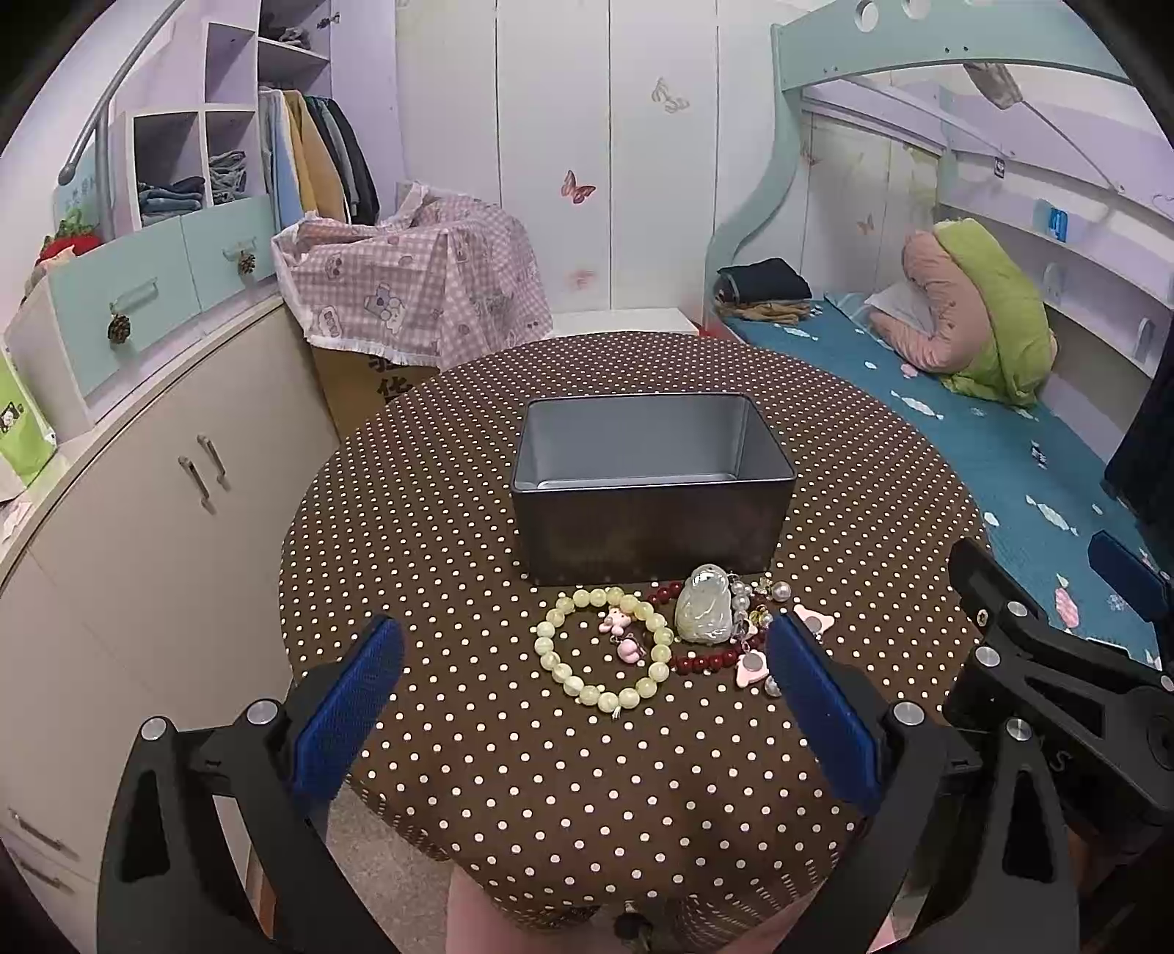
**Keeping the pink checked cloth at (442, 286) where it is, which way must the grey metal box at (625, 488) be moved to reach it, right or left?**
Left

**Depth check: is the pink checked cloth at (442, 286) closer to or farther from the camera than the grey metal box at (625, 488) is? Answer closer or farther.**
Farther

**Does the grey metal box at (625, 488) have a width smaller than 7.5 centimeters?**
No

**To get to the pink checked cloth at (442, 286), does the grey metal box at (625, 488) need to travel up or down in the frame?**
Up

